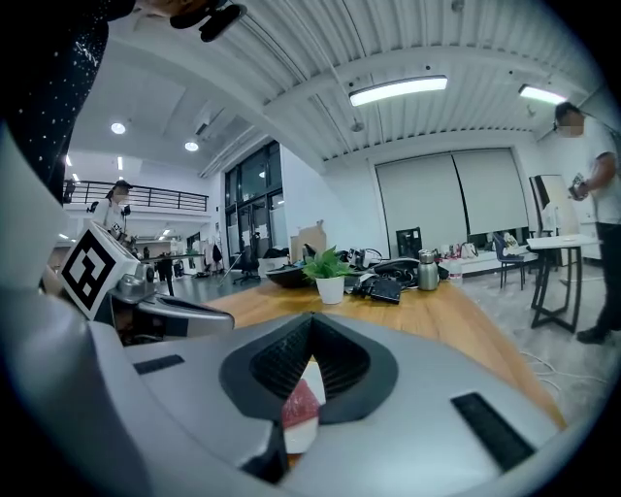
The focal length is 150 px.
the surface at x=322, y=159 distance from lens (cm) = 320.8
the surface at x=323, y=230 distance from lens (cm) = 341.8
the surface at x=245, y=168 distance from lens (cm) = 469.8
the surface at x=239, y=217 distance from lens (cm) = 480.6
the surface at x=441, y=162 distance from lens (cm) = 223.9
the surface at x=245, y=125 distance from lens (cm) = 334.5
